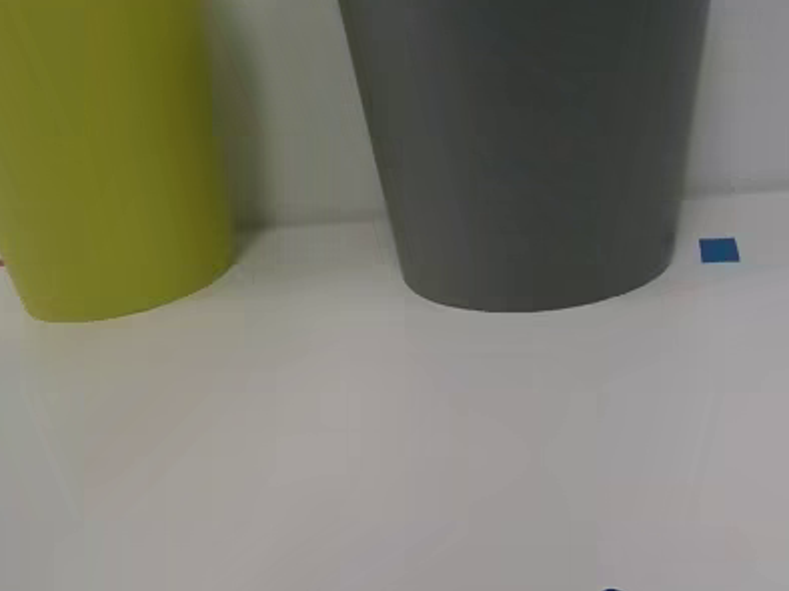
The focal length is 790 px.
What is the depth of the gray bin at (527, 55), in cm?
37.7
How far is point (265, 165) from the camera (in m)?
0.61
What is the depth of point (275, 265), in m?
0.55
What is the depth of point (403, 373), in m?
0.38
